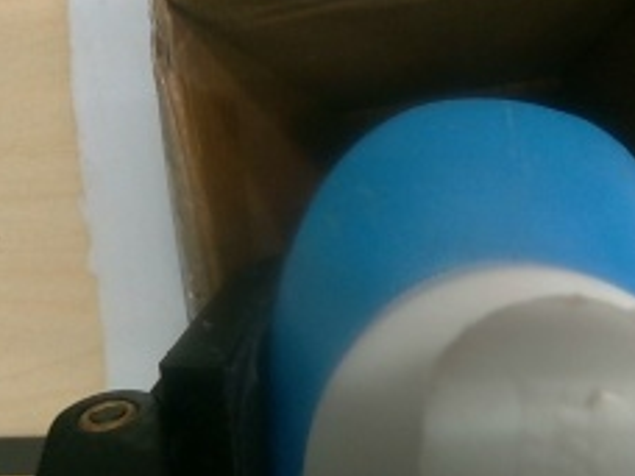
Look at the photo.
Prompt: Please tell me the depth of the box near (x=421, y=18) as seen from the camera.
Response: I'd say 126 mm.

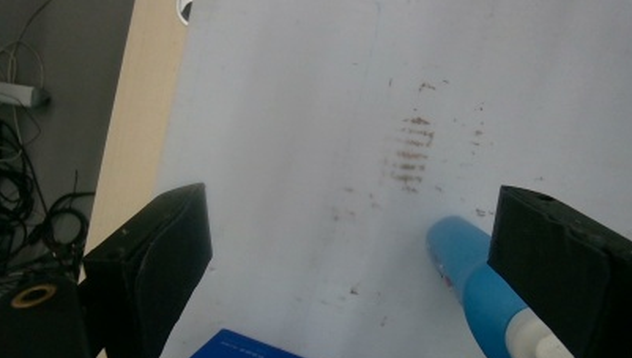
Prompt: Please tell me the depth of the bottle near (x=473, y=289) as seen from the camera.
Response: I'd say 182 mm.

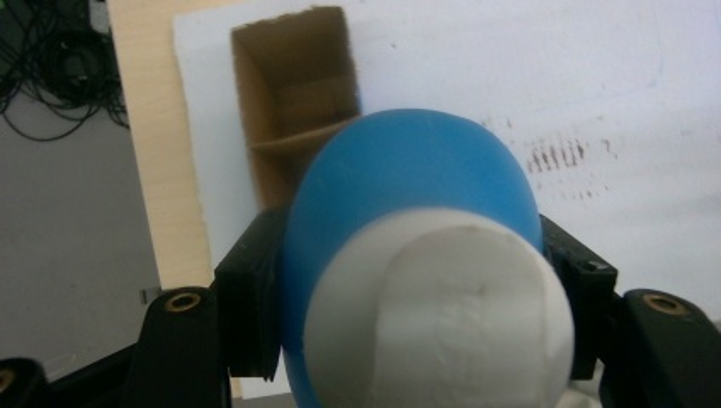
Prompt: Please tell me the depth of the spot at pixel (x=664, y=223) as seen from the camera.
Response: I'd say 455 mm.

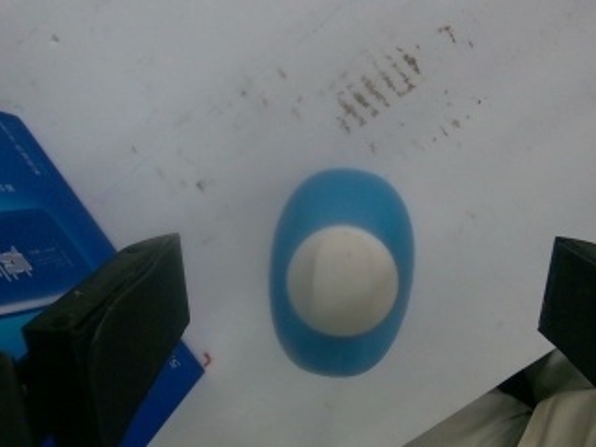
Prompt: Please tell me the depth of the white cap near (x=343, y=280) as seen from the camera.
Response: I'd say 122 mm.

